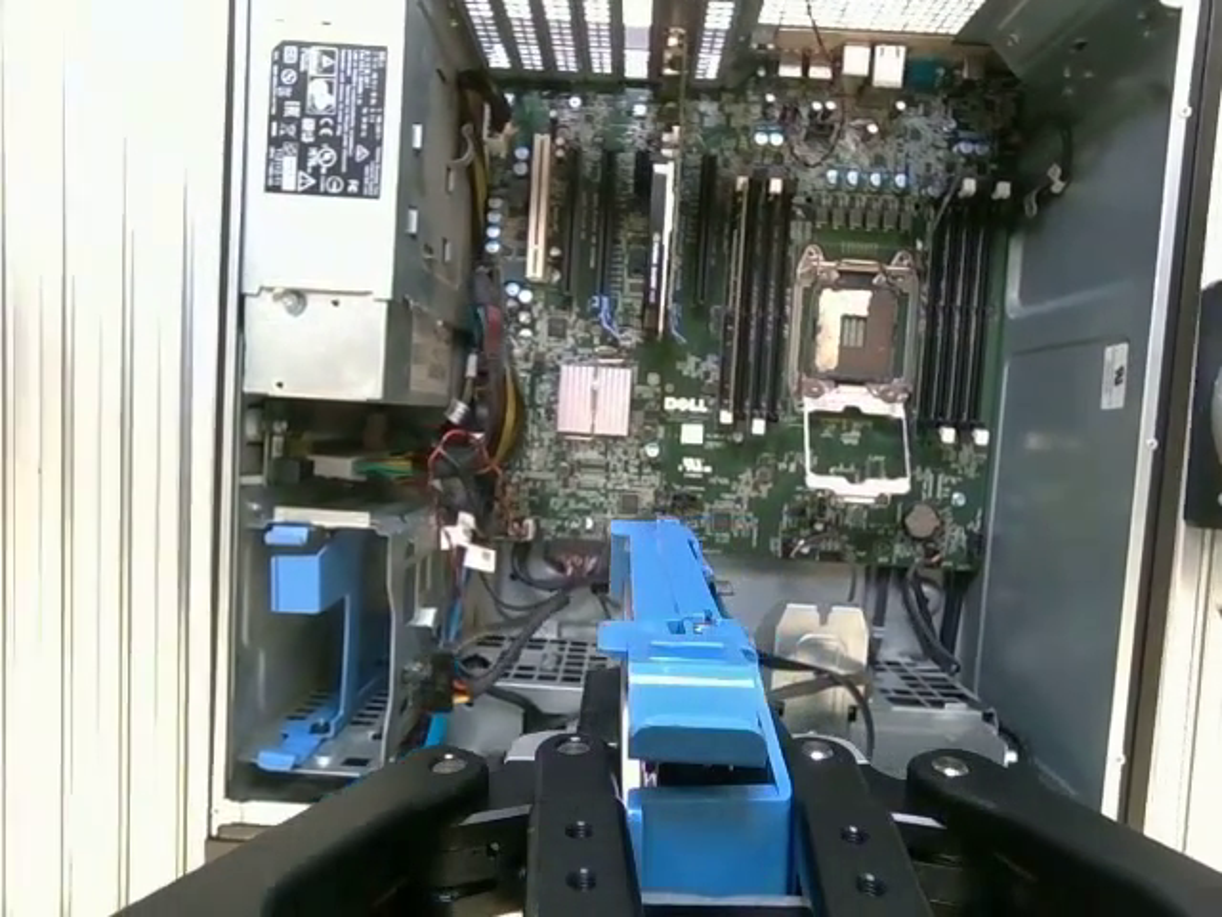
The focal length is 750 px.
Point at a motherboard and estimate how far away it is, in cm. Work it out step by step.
Pixel: (718, 258)
Edges: (724, 551), (756, 81)
Size in pixels = √((756 − 724)² + (551 − 81)²) = 471 px
True size ≈ 28.9 cm
Depth = focal length × true size ÷ size in pixels = 750 × 28.9 ÷ 471 = 46.0 cm
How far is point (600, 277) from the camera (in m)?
0.452
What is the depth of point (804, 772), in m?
0.098
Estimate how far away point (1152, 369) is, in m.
0.317
